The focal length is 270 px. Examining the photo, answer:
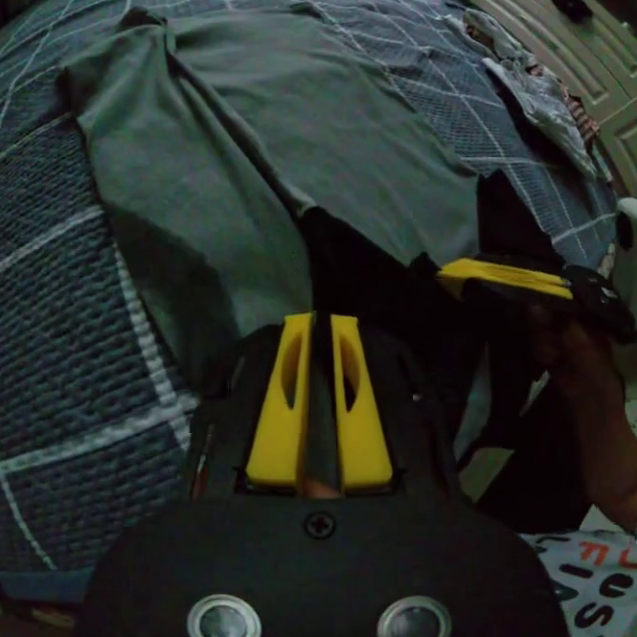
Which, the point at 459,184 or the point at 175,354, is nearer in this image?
the point at 175,354

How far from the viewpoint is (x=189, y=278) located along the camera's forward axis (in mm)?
196

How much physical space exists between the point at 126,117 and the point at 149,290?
20.4 centimetres

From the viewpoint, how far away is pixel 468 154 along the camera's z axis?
36.6 centimetres

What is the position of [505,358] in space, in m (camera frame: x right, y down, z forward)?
(0.218, 0.047, 0.267)

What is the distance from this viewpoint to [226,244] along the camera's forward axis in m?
0.208

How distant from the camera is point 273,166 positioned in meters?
0.233

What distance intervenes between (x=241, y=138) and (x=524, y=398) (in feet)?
1.461

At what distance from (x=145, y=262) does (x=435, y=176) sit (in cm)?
35.5

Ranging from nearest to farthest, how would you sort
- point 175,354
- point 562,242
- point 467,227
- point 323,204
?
point 175,354 < point 323,204 < point 467,227 < point 562,242

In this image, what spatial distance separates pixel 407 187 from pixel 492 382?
0.825 ft

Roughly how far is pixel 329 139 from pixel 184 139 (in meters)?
0.157

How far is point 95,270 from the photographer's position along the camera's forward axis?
0.582 feet

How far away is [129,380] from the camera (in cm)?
17.3

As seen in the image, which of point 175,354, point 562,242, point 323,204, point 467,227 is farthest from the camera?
point 562,242

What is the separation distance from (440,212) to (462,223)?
0.036 m

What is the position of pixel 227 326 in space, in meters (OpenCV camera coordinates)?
(-0.069, 0.006, 0.199)

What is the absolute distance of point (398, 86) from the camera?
0.344 meters

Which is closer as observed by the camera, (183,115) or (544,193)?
(183,115)

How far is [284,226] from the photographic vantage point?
22.4 centimetres

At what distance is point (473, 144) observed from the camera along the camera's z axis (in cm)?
37.9

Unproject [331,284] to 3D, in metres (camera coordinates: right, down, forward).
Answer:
(0.011, -0.028, 0.223)

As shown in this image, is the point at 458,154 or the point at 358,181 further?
the point at 458,154
